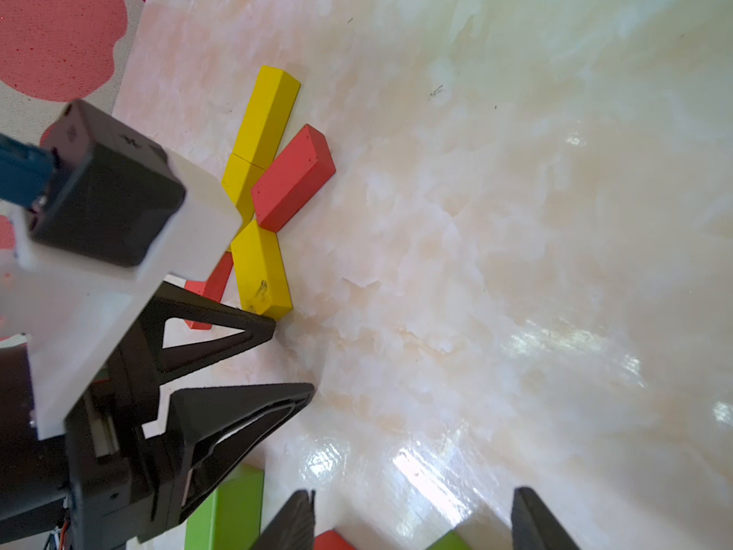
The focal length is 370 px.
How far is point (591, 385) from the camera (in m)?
0.134
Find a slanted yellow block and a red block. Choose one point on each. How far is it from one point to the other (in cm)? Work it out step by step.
Slanted yellow block: pixel (244, 173), depth: about 25.7 cm
Red block: pixel (300, 170), depth: about 22.0 cm
Gap across the image: about 5.0 cm
Depth gap = 25.7 - 22.0 = 3.7 cm
Distance = sqrt(gap across the image^2 + depth gap^2) = sqrt(5.0^2 + 3.7^2) = 6.2 cm
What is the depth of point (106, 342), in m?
0.118
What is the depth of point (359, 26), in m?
0.229
